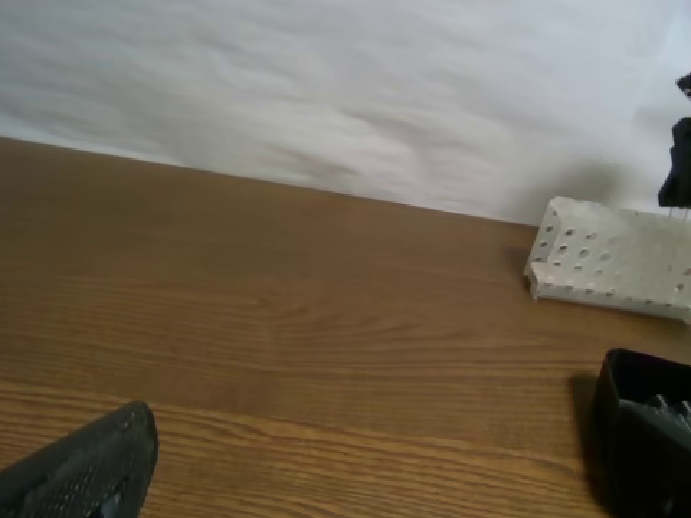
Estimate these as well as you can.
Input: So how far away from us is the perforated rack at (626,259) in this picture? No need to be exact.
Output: ~44 centimeters.
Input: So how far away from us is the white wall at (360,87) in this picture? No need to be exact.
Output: ~57 centimeters.
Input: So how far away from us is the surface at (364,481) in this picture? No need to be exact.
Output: ~27 centimeters.
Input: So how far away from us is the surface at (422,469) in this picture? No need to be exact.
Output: ~29 centimeters.
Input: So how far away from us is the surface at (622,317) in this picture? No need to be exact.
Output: ~46 centimeters.
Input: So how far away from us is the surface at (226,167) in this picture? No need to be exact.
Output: ~65 centimeters.
